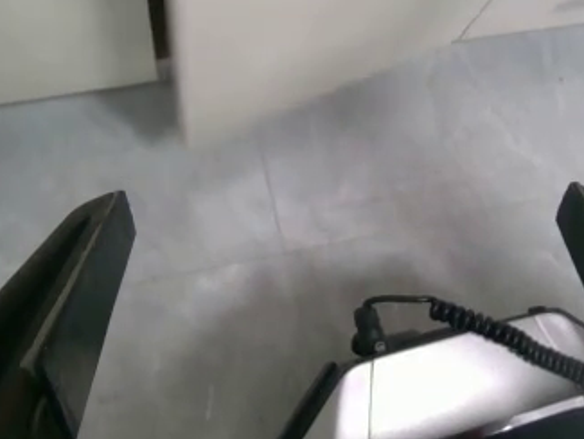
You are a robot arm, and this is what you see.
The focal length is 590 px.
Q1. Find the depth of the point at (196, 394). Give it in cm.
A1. 73.9 cm

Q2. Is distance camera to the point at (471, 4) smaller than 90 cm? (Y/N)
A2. Y

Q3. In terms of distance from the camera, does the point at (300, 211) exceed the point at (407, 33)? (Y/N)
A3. Y

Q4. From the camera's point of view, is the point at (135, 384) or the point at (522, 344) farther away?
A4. the point at (135, 384)

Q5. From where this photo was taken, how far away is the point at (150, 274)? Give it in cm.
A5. 76.2 cm

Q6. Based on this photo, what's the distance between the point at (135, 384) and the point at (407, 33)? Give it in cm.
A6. 54.5 cm

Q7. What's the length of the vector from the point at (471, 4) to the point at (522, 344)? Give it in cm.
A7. 39.7 cm

